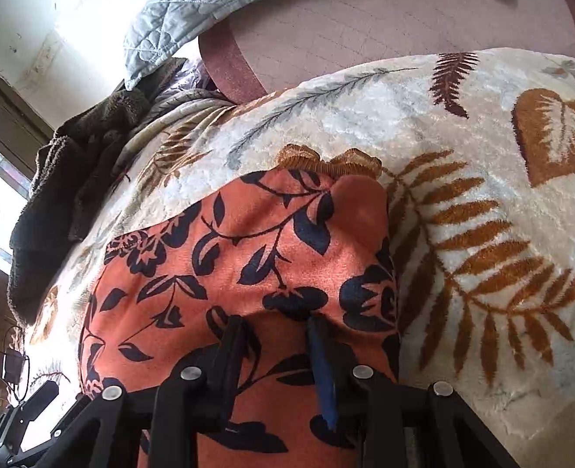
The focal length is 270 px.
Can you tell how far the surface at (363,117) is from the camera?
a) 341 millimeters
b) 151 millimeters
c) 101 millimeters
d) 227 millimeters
d

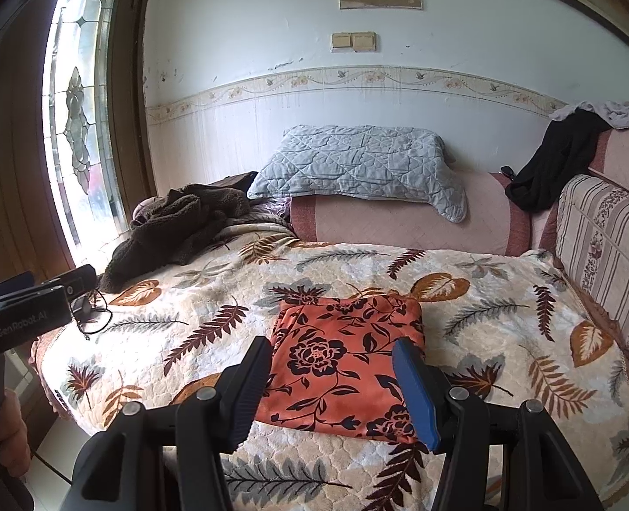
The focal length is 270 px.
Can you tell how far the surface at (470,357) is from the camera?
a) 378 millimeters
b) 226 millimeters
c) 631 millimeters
a

